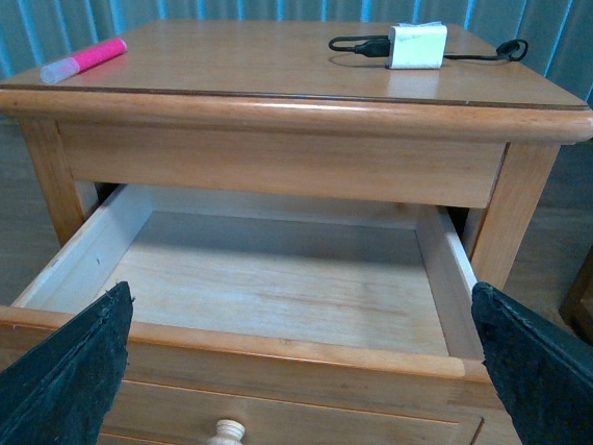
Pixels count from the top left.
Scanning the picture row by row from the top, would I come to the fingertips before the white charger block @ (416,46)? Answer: no
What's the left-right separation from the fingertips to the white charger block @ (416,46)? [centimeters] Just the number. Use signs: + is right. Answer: 12.5
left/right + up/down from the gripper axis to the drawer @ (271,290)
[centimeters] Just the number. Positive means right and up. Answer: (0.1, -21.5)
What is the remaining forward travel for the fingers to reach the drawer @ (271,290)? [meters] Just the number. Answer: 0.237
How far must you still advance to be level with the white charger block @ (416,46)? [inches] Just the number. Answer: 11.7
